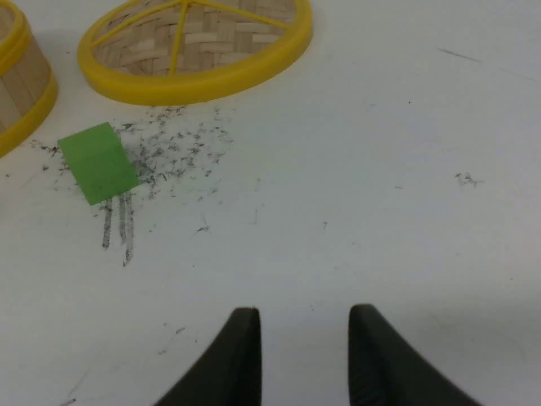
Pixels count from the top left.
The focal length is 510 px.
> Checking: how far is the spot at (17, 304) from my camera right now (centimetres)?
27.5 centimetres
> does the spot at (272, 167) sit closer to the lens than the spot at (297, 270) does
No
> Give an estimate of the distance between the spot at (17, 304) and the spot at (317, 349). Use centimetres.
16.4 centimetres
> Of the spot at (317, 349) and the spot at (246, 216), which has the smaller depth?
The spot at (317, 349)
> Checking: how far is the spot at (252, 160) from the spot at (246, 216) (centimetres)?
5.0 centimetres
